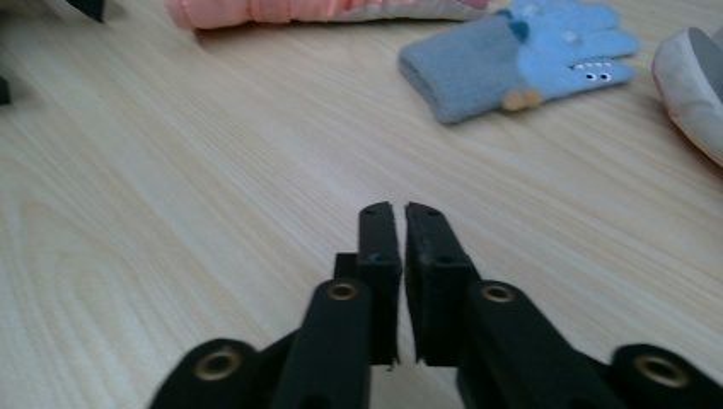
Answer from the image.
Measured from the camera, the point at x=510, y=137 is 0.175 metres away.
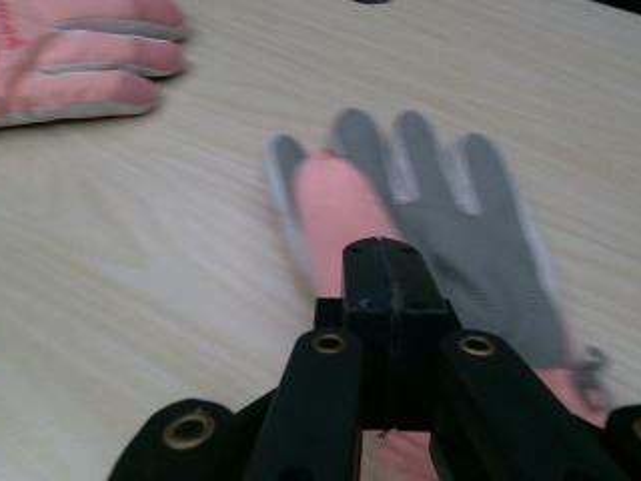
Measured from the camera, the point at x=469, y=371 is 0.064 metres away.
